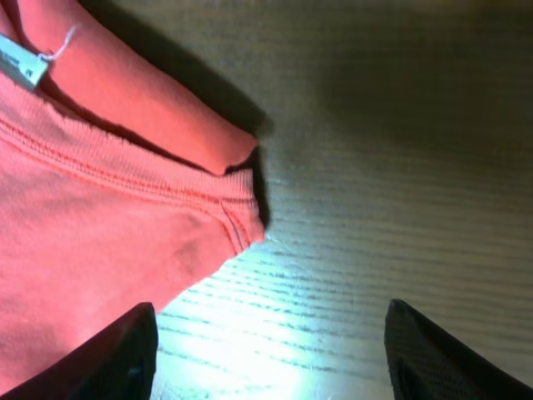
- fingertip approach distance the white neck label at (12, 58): 90 millimetres
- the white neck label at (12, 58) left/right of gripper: Left
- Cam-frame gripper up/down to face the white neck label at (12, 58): Up
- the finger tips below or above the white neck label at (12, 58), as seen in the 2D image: Below
